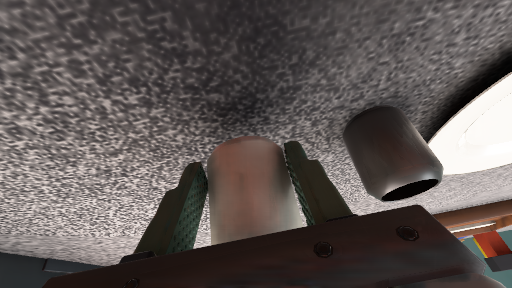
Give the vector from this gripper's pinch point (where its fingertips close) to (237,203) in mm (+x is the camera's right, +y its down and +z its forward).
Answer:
(-2, 17, -35)

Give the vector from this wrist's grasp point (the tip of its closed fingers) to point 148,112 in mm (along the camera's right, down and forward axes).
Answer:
(-69, -36, 5)

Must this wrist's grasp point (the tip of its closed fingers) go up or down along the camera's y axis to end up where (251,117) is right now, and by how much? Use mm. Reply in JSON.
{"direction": "up", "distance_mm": 35}

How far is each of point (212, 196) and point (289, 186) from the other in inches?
1.82

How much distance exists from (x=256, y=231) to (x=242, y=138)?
0.184 feet

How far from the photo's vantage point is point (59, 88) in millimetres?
132

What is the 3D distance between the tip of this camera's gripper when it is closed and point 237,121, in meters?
0.042

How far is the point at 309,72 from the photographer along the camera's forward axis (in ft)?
0.491

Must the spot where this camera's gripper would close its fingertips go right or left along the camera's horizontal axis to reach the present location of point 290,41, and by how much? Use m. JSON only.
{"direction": "right", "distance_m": 0.028}

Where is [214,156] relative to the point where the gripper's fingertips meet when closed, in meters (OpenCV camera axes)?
(-0.019, -0.006, -0.012)

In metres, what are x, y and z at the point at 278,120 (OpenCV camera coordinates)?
(0.019, -0.020, 0.185)

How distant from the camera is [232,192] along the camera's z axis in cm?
12.1

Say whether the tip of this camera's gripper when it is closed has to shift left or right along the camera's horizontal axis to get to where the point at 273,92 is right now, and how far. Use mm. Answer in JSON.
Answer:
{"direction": "right", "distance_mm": 20}

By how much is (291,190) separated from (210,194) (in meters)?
0.049

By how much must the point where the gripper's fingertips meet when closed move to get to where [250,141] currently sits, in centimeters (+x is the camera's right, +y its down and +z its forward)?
(0.4, -1.5, -1.5)

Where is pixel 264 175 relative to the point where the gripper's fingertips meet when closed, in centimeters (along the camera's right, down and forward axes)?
(1.2, 0.4, -2.7)

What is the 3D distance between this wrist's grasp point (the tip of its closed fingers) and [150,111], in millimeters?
77

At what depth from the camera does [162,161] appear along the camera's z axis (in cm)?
20.8

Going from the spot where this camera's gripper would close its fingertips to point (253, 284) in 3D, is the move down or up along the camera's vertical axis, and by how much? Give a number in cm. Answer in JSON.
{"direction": "down", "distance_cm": 1.8}

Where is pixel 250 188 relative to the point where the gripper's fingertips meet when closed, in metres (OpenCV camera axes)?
(0.004, 0.010, -0.033)
